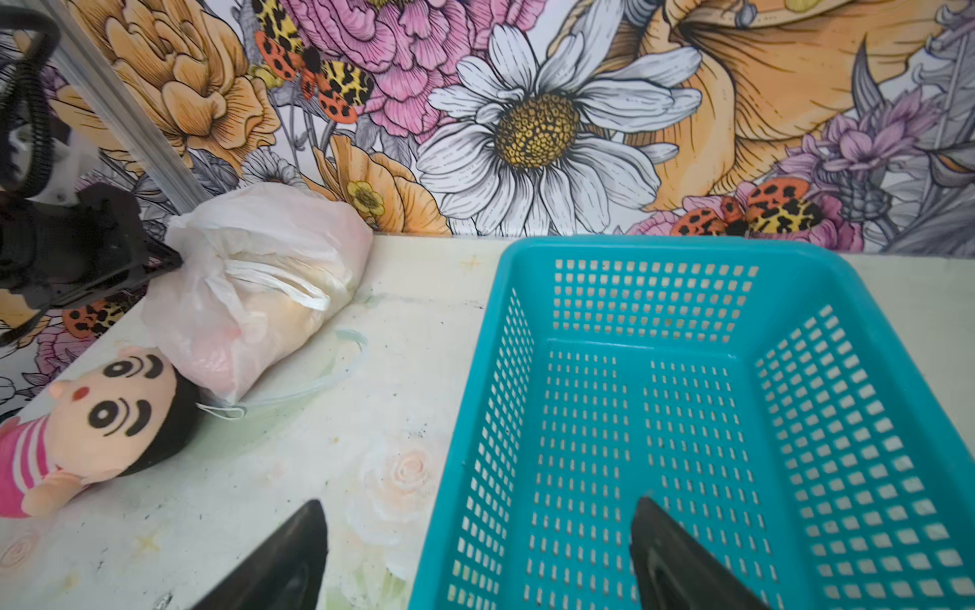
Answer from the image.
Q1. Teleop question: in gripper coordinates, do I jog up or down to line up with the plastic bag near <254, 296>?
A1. Down

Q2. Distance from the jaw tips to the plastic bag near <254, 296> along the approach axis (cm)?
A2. 27.1 centimetres

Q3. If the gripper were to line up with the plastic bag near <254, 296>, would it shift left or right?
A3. Left

